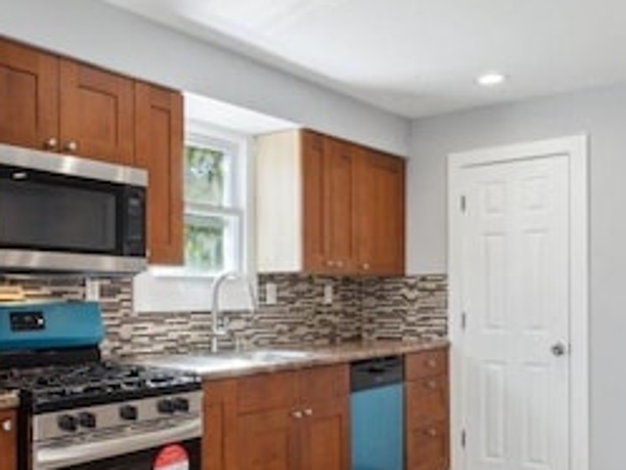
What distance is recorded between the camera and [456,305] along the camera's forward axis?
4.80 metres

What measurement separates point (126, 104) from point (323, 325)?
2298mm

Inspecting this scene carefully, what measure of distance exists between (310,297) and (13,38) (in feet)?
8.70

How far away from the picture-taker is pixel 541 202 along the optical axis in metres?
4.58

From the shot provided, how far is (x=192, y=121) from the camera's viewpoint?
3.87 m

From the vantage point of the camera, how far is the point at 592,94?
177 inches

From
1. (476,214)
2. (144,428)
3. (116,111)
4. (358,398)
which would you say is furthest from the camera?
(476,214)

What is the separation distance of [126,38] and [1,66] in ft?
2.05

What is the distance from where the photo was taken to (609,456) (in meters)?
4.24

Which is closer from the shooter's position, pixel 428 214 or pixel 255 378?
pixel 255 378

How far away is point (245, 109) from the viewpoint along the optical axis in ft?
12.0

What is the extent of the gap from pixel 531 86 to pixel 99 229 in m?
2.76

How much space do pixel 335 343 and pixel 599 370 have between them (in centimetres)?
156

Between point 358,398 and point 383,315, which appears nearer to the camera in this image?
point 358,398

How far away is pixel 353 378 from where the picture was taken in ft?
12.3

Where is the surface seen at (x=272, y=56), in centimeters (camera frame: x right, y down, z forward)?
(-22, -86, 365)

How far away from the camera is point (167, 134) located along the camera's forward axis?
10.5 feet

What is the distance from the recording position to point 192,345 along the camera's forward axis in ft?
12.2

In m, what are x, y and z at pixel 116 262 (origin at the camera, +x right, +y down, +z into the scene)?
(-0.79, 0.11, 2.78)

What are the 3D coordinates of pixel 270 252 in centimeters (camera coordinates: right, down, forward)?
(-27, 11, 416)

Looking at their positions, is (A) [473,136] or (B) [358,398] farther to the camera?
(A) [473,136]

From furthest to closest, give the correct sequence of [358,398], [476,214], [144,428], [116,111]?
[476,214] → [358,398] → [116,111] → [144,428]

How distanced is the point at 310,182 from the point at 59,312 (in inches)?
71.7
